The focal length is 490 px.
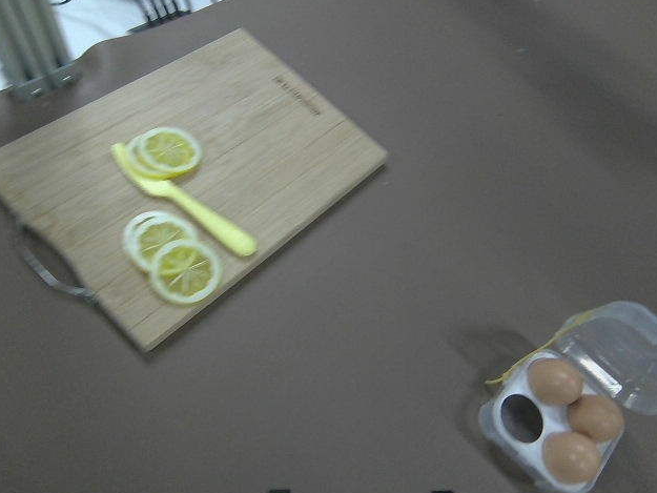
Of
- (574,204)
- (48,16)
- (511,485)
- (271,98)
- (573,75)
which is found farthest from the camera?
(573,75)

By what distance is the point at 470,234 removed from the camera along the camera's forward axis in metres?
0.538

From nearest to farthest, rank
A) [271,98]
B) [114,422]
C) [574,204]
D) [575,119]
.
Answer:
[114,422] < [271,98] < [574,204] < [575,119]

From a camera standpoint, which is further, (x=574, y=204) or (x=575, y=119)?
(x=575, y=119)

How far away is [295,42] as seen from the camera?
618 mm

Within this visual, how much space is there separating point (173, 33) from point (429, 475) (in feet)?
1.806

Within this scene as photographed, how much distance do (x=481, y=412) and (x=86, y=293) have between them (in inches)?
14.25

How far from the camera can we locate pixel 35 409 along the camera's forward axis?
376 millimetres

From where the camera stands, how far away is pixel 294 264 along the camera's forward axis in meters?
0.478

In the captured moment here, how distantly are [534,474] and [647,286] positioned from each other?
0.908 ft

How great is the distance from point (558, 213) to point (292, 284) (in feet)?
1.092

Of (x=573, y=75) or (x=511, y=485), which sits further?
(x=573, y=75)

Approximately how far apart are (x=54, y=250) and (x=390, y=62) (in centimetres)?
45.4

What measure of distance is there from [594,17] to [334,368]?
0.725 metres

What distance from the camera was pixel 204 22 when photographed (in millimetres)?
602

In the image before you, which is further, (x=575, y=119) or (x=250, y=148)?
(x=575, y=119)

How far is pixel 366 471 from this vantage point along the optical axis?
1.331ft

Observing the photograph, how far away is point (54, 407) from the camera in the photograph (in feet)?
1.245

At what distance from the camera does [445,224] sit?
1.763 ft

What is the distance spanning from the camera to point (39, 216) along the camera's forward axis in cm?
43.1

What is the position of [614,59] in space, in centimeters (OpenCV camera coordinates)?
(43.4, -28.4, 74.3)

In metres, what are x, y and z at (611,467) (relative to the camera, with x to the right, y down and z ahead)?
(0.263, 0.205, 0.451)

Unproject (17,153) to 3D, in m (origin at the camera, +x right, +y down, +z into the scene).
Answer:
(-0.290, -0.086, 0.454)
